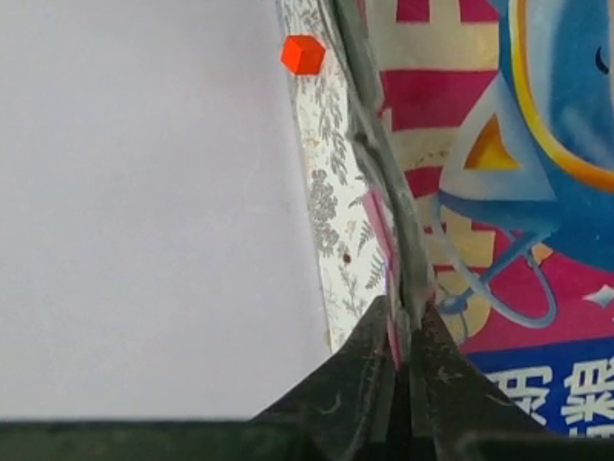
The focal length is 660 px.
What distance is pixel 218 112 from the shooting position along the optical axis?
607 millimetres

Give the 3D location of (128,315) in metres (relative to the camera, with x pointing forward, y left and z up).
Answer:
(0.560, 0.140, -0.069)

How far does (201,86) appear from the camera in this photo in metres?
0.60

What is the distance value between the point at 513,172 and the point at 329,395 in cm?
7.2

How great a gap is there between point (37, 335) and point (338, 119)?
0.942 ft

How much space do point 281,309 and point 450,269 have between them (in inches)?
19.82

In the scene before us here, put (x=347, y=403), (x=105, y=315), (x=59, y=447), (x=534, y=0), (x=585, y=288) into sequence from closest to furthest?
(x=59, y=447)
(x=347, y=403)
(x=534, y=0)
(x=585, y=288)
(x=105, y=315)

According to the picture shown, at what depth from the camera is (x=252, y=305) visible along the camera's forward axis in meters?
0.62

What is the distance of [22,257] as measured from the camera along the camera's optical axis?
0.52 metres

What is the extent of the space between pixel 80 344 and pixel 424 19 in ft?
1.56

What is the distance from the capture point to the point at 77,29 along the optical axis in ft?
1.78

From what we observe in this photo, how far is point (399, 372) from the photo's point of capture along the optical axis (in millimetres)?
99

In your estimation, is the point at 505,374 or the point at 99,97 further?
the point at 99,97

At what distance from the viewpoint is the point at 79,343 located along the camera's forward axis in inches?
21.25

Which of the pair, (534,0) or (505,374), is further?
(505,374)

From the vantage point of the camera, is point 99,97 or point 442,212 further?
point 99,97

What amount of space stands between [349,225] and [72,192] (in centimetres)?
22.0

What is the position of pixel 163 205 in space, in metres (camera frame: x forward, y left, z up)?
(0.578, 0.116, 0.021)

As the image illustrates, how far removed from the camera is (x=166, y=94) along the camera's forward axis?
0.58 meters

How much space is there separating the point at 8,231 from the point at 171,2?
0.23 m

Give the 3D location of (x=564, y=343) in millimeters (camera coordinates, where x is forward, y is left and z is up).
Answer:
(152, -62, -27)

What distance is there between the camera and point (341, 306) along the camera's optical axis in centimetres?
61.5

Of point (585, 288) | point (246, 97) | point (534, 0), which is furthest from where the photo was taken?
point (246, 97)
